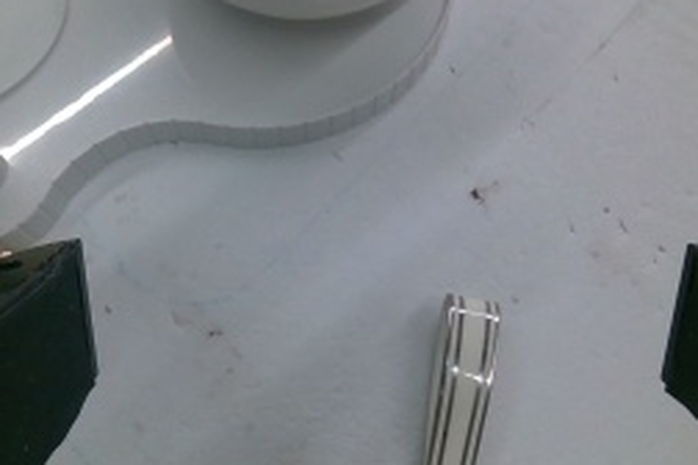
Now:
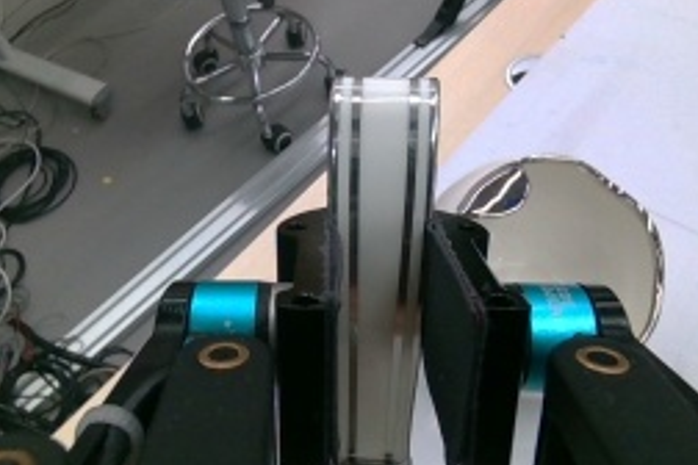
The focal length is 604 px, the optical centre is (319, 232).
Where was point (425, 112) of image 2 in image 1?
moved
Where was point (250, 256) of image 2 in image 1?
out of view
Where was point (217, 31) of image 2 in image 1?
out of view
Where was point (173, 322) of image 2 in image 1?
on the gripper
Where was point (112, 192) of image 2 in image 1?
out of view
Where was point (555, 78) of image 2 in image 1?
out of view
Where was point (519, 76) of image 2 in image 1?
out of view
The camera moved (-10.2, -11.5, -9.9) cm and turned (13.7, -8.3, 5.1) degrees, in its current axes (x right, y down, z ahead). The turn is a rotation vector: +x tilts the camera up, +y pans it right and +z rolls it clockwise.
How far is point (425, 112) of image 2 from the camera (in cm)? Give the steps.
Same point in image 1: it moved, so can't triangulate
Depth ≈ 9.1 cm
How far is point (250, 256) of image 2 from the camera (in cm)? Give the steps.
Same point in image 1: out of view, so can't triangulate
Depth ≈ 47.6 cm
